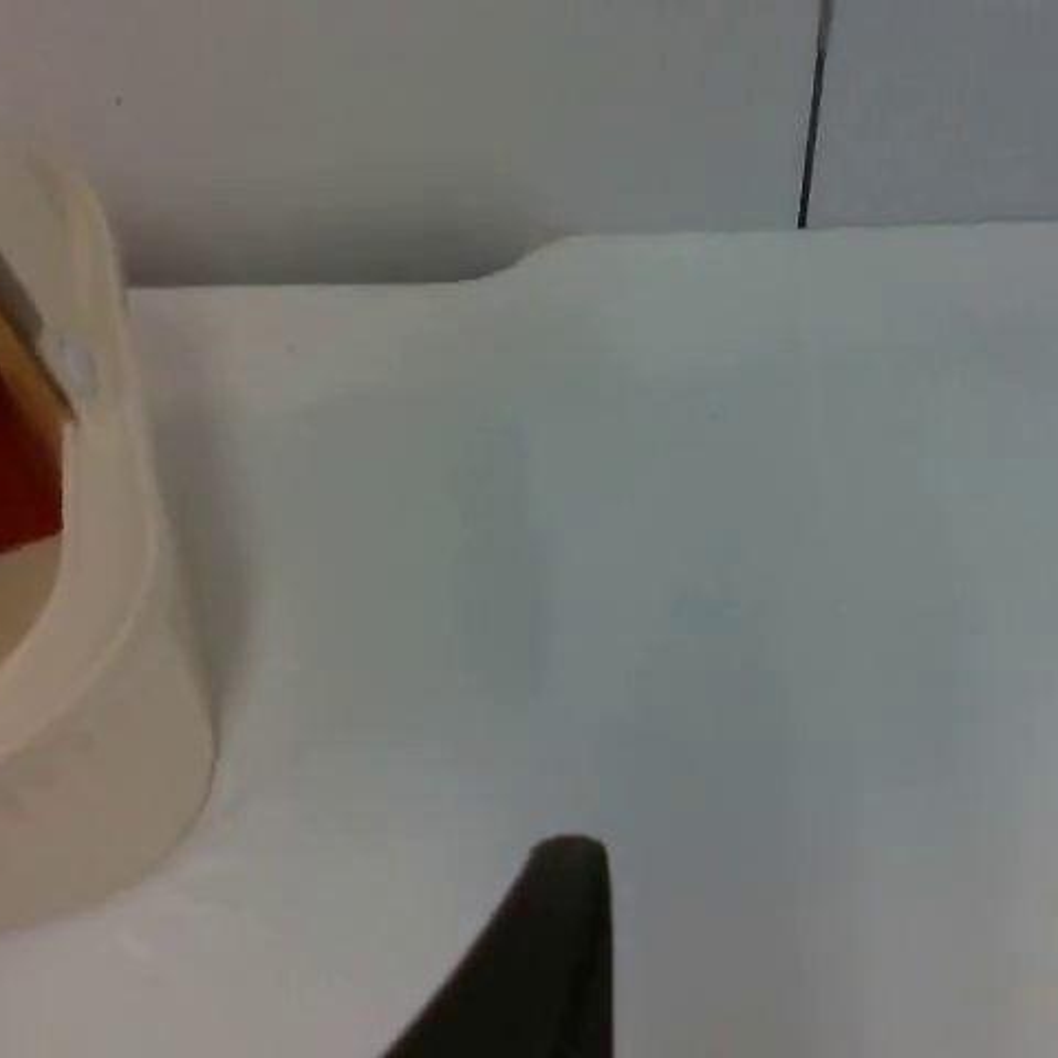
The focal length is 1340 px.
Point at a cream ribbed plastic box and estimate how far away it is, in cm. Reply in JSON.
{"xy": [89, 732], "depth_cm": 35.6}
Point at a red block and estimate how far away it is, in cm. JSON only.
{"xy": [12, 474], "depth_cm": 49.3}
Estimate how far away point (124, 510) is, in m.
0.371
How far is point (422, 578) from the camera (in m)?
0.520
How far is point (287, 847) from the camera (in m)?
0.457
